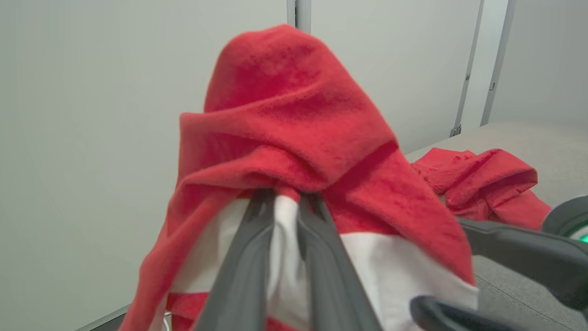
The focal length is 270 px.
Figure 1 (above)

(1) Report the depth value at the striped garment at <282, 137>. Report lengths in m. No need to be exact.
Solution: 0.09 m
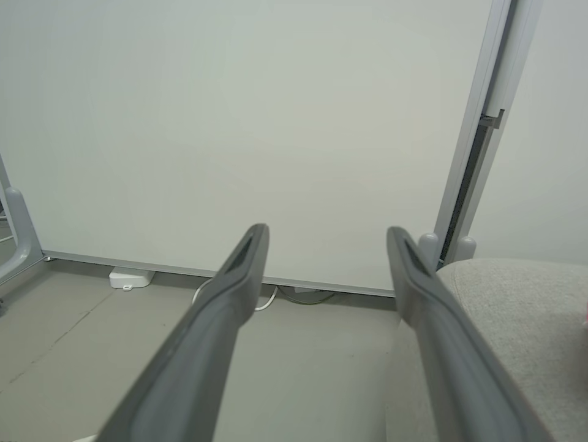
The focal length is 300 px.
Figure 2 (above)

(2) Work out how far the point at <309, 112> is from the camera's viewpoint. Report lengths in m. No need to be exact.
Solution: 0.55 m
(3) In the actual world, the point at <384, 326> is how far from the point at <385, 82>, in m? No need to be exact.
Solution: 0.53 m
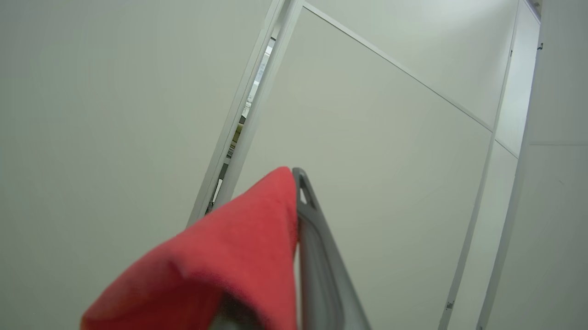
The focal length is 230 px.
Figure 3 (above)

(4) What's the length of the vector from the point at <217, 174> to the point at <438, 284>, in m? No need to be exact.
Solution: 0.99 m
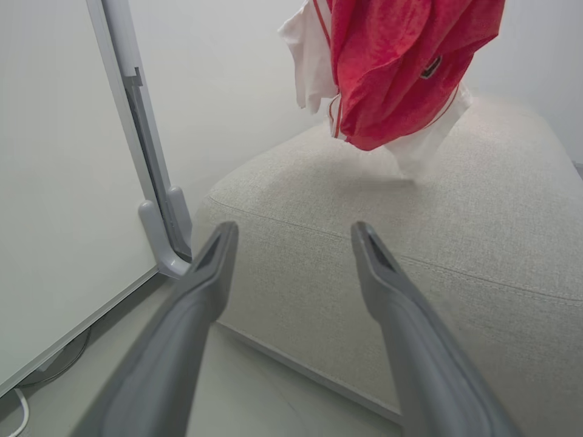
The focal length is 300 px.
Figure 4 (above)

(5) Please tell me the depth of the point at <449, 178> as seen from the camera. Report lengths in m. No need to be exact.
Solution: 0.37 m
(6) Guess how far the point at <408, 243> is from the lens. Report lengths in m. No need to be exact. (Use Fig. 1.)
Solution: 0.10 m
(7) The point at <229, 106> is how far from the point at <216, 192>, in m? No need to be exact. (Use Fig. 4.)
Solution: 0.44 m
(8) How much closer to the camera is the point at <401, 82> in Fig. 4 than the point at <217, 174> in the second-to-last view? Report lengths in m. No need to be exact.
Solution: 0.31 m
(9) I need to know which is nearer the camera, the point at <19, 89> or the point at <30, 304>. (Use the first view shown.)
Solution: The point at <19, 89>
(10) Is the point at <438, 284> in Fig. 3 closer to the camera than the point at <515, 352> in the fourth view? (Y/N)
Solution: N
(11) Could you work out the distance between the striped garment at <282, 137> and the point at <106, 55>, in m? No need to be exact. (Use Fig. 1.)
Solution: 0.55 m
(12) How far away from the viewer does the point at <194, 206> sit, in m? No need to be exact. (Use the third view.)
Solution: 0.54 m
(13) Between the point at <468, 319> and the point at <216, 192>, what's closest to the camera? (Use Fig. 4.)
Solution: The point at <468, 319>
